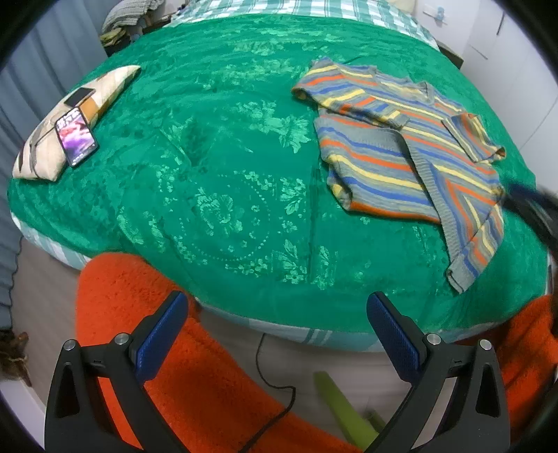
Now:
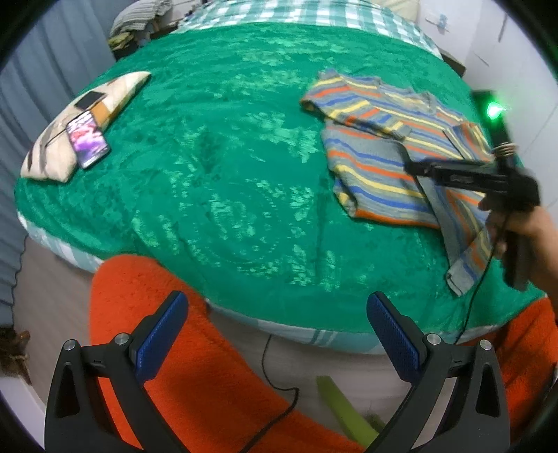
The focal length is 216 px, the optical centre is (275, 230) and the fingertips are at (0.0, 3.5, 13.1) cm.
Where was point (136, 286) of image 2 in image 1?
[121, 286]
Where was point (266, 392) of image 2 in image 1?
[259, 395]
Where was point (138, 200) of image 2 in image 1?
[124, 196]
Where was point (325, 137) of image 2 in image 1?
[318, 126]
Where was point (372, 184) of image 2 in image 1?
[369, 175]
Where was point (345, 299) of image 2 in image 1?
[341, 298]
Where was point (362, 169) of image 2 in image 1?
[357, 159]
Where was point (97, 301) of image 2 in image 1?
[83, 302]
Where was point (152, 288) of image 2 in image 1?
[136, 287]
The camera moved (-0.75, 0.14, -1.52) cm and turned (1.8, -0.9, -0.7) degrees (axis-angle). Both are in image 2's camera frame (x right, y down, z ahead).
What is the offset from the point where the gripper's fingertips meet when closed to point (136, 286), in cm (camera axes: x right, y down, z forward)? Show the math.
Match in image 1: (121, 286)
Lens distortion: too large to triangulate
Depth by eye ≈ 17.1 cm
Right of the camera ≈ -13.3 cm
Down from the camera ≈ 5.4 cm
Offset = (right, down, depth) - fingertips = (-13.3, 5.4, 17.1) - (0.0, 3.5, 13.1) = (-13.3, 1.9, 4.0) cm
Between the fingers? no
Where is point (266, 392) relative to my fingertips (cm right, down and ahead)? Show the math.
Match in image 1: (259, 395)
Lens distortion: too large to triangulate
Depth by eye ≈ 15.6 cm
Right of the camera ≈ -0.8 cm
Down from the camera ≈ 14.8 cm
Offset = (right, down, depth) - fingertips = (-0.8, 14.8, 15.6) - (0.0, 3.5, 13.1) = (-0.8, 11.3, 2.5) cm
Between the fingers? no
